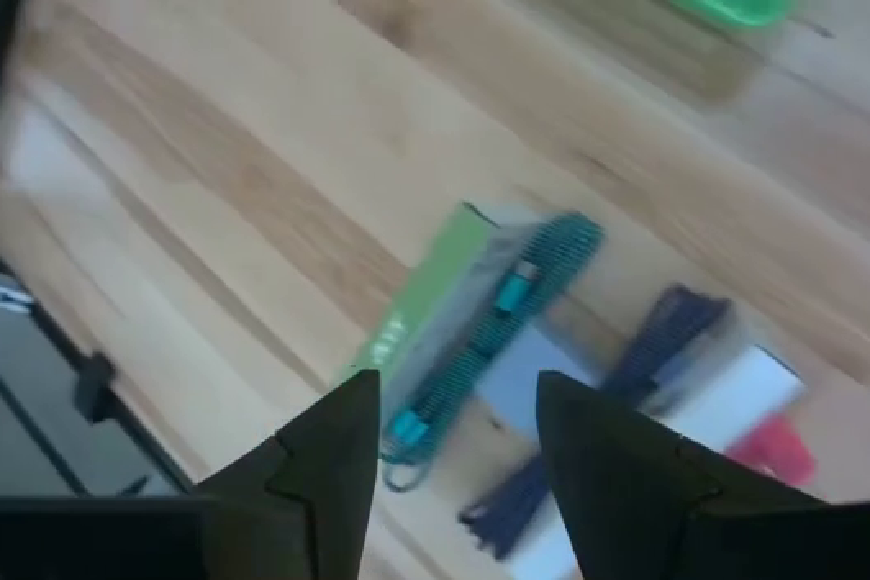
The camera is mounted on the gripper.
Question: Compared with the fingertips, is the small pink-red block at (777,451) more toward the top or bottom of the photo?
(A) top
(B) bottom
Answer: B

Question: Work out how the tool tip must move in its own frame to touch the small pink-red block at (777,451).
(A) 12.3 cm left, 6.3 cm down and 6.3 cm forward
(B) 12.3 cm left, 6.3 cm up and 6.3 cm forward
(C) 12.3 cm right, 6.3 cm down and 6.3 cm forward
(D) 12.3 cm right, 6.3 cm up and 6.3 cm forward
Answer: C

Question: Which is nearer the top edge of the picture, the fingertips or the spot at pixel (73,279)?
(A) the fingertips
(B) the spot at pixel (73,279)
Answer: B

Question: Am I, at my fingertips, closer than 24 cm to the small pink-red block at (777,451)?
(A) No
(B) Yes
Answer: B

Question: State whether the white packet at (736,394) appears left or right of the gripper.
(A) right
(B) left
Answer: A

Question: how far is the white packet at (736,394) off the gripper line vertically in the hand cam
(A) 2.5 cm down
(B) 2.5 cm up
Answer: A

